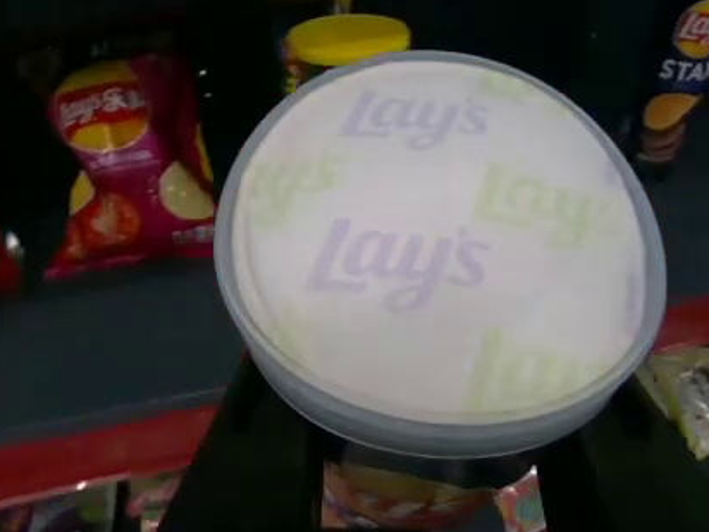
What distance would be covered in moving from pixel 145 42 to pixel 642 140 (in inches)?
18.59

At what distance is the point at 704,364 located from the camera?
866mm

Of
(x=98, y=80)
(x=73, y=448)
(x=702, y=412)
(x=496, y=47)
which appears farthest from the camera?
(x=702, y=412)

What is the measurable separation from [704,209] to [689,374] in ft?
1.440

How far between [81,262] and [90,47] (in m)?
0.180

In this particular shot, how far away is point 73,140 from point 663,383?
0.845 m

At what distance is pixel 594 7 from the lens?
596 millimetres

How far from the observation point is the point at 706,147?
623mm

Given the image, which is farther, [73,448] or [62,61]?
[62,61]

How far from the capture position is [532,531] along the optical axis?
0.696 metres

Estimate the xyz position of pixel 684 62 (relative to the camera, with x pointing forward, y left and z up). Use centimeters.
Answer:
(49.5, -29.9, 18.4)

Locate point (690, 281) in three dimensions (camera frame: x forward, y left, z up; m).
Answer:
(0.445, -0.278, -0.013)

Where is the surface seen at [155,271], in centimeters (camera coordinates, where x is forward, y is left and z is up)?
(48.7, 16.8, -0.5)

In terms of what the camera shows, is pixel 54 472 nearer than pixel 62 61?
Yes

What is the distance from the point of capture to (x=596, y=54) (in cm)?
63.1

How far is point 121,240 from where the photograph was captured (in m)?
0.472

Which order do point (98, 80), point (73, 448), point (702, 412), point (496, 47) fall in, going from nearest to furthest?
point (73, 448) → point (98, 80) → point (496, 47) → point (702, 412)

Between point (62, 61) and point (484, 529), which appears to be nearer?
point (62, 61)

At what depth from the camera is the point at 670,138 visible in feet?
1.773

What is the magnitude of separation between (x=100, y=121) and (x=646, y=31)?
57.6 cm

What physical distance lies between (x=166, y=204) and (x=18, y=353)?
15.6 cm

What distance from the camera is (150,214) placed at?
18.41 inches

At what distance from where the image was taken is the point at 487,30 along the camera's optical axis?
586 millimetres
